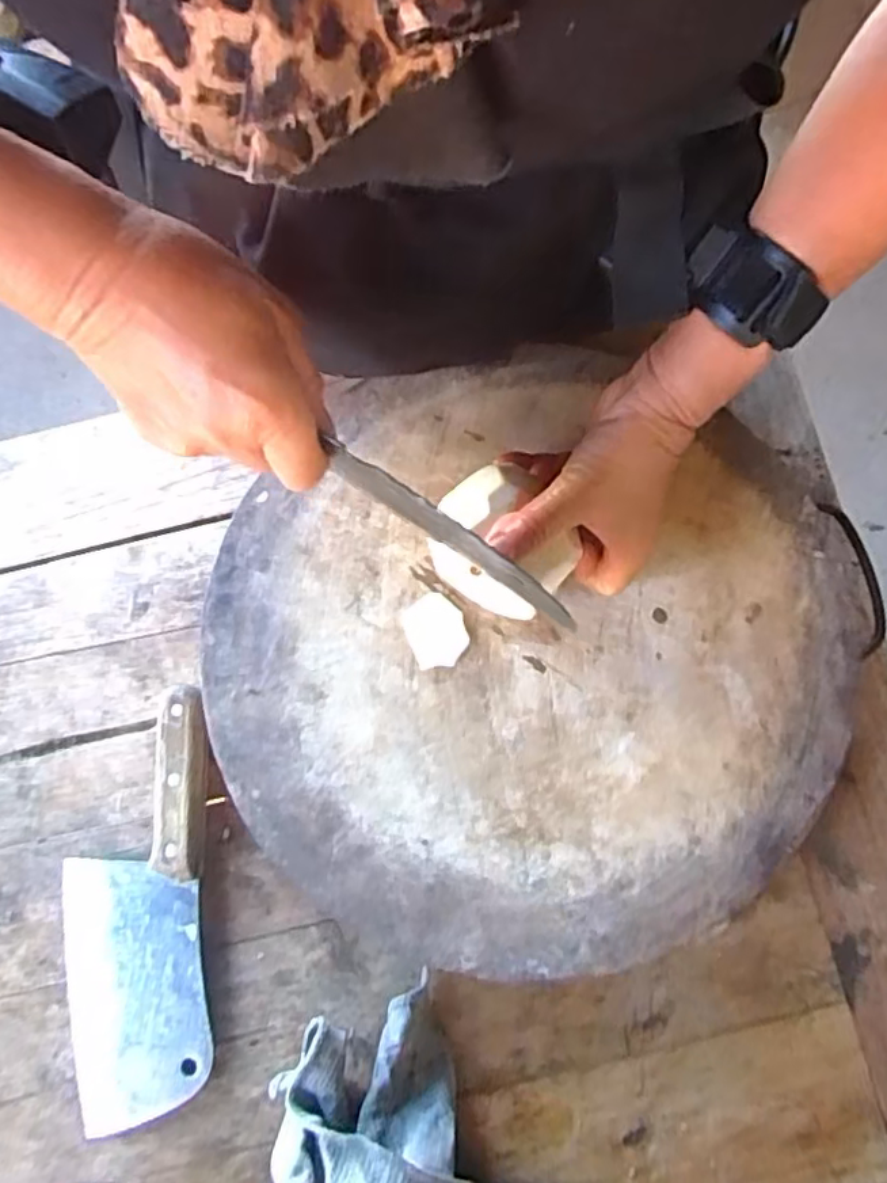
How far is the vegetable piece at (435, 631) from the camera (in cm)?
41.7
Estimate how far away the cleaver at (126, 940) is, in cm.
42.0
